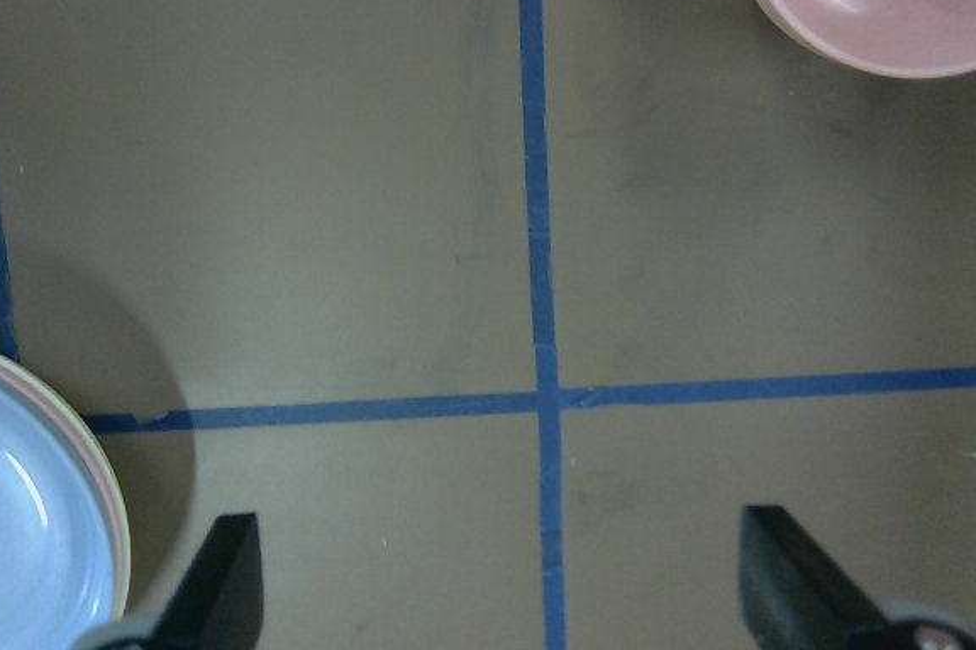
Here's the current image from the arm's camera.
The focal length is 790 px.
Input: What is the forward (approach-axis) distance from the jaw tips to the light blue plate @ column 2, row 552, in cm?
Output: The light blue plate @ column 2, row 552 is 19.7 cm ahead.
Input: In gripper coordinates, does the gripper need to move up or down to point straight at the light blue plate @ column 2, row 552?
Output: Shift down.
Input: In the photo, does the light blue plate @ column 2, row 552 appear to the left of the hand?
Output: Yes
